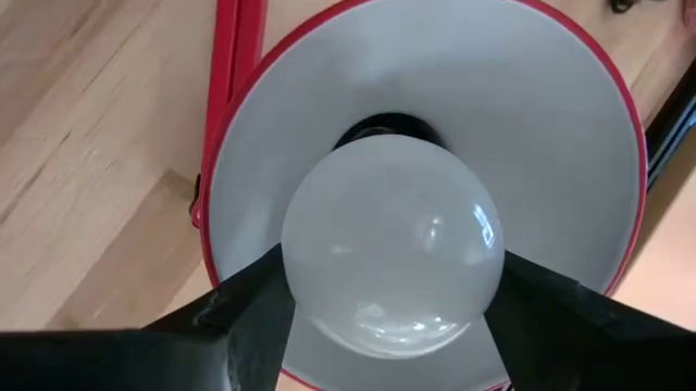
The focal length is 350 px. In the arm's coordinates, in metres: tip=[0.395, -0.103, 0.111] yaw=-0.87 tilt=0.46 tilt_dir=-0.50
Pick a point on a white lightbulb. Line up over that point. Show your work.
White lightbulb: pixel (393, 250)
Going straight down, the gripper lands at: (387, 256)
Error right in the image ≈ -0.013 m
Error up in the image ≈ 0.012 m
Image right, in the arm's axes = (cos(yaw), sin(yaw)) = (cos(-0.87), sin(-0.87)) = (0.645, -0.764)
Image up, in the arm's axes = (-sin(yaw), cos(yaw)) = (0.764, 0.645)
Move = error right · image right + error up · image up = -0.013 · (0.645, -0.764) + 0.012 · (0.764, 0.645) = (0.001, 0.018) m
Target = tip + move = (0.395, -0.103) + (0.001, 0.018) = (0.396, -0.085) m
Length of the move = √(0.001² + 0.018²) = 0.018 m
Lined up before moving (within 0.02 m)? 0.018 < 0.02, so yes
